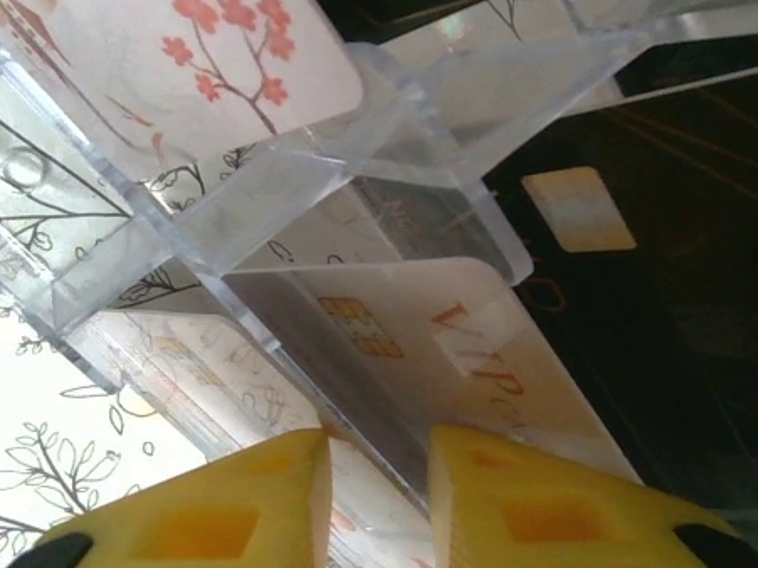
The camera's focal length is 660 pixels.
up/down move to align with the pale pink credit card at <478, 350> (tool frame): 27 mm up
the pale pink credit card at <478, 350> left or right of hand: right
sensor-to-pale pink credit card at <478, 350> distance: 72 mm
